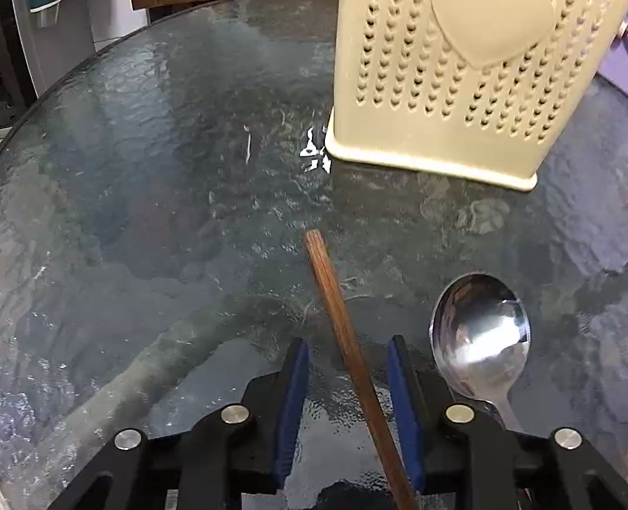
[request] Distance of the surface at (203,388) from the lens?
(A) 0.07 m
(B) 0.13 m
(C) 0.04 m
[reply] B
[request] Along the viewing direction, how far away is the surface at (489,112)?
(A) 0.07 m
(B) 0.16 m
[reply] B
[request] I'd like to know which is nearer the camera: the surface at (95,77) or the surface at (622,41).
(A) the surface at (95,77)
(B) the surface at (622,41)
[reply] A
